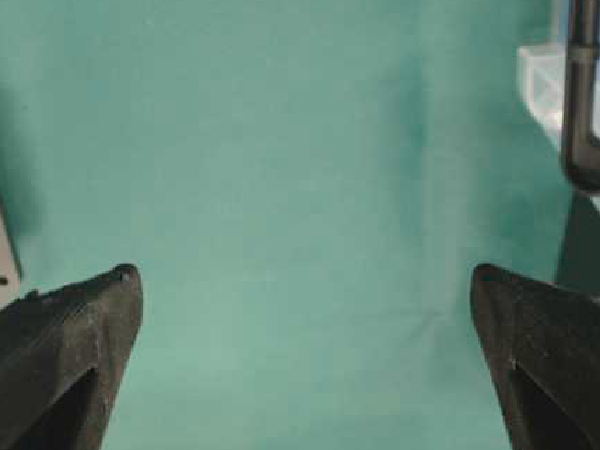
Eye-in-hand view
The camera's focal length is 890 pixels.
farthest of the surface at 150,85 and the surface at 158,419: surface at 158,419
measured distance the surface at 190,417 to the surface at 158,419 (millimetres): 17
estimated depth of the surface at 430,264 (millimetres): 423
the surface at 183,376 depth estimate (millimetres): 447
camera depth of the surface at 190,417 (millimetres): 460
the surface at 122,408 depth estimate (millimetres): 454
the surface at 567,253 depth from viewpoint (millimetres): 419
